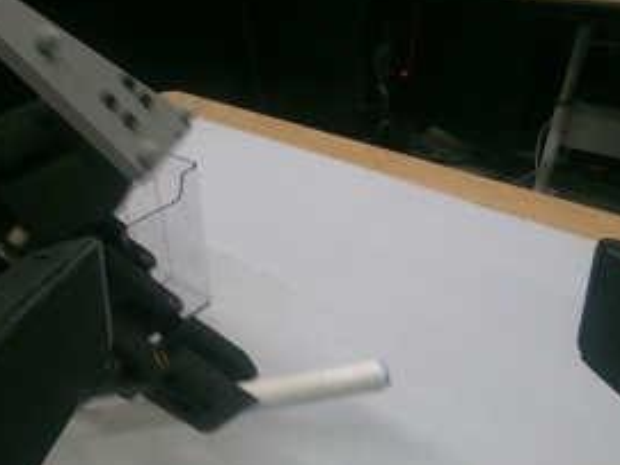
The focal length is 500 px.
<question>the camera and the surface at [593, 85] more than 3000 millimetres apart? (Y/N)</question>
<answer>N</answer>
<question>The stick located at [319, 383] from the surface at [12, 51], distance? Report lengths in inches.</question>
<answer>6.1 inches</answer>
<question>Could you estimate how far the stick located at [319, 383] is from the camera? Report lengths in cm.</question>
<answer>20.1 centimetres</answer>
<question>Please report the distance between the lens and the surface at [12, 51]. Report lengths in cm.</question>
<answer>12.3 centimetres</answer>
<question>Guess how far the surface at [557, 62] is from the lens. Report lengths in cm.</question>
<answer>177.9 centimetres</answer>
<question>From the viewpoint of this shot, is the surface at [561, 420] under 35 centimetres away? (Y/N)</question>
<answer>Y</answer>
